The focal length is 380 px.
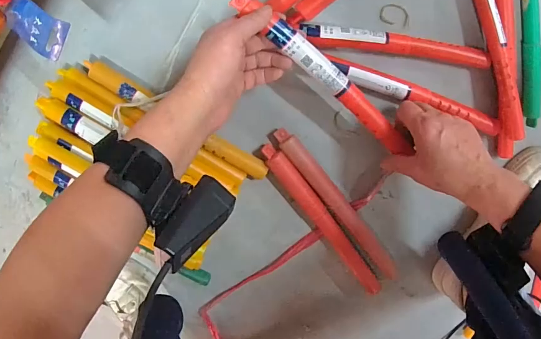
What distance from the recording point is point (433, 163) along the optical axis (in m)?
0.309

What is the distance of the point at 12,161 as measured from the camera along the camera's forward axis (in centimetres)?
43.5

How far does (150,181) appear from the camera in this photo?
0.235m

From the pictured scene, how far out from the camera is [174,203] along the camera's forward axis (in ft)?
0.827

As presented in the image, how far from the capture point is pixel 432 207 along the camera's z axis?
17.30 inches

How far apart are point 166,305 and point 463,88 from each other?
38.8 centimetres

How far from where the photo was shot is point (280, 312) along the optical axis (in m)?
0.513

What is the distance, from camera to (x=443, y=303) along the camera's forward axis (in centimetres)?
50.6

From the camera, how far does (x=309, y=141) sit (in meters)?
0.410

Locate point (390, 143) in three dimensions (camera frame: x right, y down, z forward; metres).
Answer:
(0.115, -0.027, 0.358)

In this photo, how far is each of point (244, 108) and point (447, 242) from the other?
248 millimetres

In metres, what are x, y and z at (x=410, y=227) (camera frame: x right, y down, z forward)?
(0.175, 0.070, 0.451)

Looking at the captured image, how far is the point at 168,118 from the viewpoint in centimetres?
25.6

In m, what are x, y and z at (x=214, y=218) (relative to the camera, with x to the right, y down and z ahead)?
(-0.039, 0.033, 0.261)
